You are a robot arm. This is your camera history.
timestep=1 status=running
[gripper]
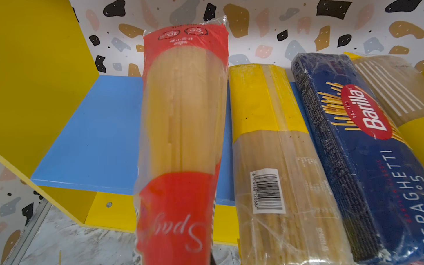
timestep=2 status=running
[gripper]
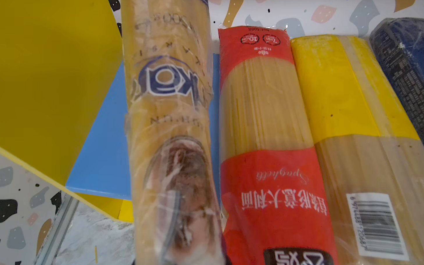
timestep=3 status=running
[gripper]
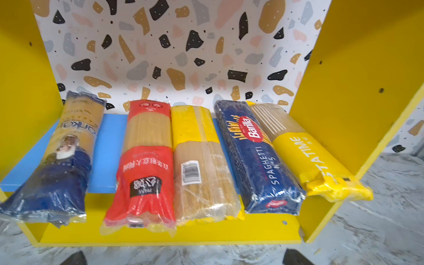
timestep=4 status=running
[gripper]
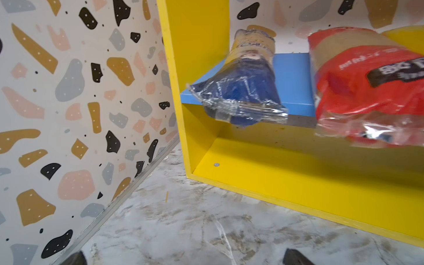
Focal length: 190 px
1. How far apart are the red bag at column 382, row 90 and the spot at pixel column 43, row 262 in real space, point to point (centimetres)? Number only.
42.8
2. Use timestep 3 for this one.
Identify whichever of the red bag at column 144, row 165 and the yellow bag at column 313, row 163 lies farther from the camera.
yellow bag
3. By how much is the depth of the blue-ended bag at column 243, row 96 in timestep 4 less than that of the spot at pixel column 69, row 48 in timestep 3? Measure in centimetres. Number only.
26.4
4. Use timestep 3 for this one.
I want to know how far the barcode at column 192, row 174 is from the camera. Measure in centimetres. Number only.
24.3
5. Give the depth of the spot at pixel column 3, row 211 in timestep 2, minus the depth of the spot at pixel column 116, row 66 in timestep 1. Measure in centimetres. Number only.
-21.6
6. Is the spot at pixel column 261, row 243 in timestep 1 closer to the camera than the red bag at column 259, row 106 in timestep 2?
yes
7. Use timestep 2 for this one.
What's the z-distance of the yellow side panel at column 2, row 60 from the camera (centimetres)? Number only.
11.6
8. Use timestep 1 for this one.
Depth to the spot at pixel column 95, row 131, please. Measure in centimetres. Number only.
24.3
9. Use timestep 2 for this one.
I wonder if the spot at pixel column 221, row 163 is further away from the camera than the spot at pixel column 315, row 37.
no
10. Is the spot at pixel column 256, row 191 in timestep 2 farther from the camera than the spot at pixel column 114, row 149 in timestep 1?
no
